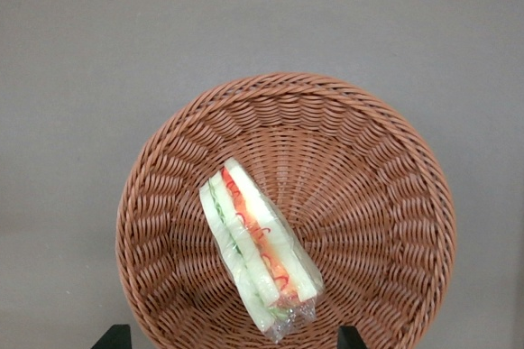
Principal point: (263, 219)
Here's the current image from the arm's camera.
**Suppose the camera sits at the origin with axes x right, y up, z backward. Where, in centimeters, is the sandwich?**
(-0.3, -2.4, -25.1)

